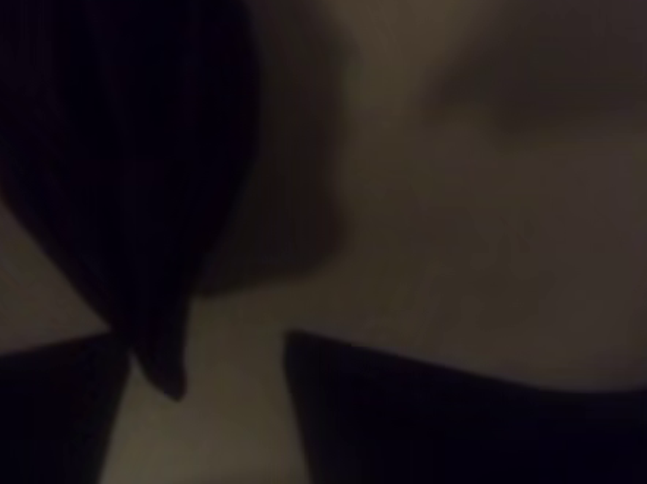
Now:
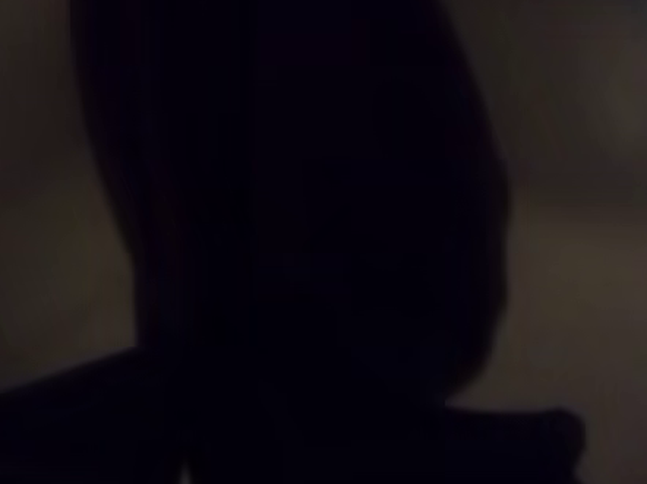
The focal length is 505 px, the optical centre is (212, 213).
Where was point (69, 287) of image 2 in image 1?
out of view
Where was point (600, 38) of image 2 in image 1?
out of view
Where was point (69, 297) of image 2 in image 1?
out of view
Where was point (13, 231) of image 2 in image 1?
out of view
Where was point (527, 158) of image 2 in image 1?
out of view
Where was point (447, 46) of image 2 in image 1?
out of view
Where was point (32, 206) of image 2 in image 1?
out of view
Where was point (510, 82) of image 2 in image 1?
out of view
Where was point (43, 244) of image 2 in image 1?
out of view
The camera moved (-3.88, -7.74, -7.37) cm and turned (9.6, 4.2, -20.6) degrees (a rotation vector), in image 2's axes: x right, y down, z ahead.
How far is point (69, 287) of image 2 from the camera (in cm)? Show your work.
Same point in image 1: out of view, so can't triangulate
Depth by eye ~ 31.6 cm
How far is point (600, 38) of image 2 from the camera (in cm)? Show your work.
Same point in image 1: out of view, so can't triangulate
Depth by eye ~ 34.4 cm
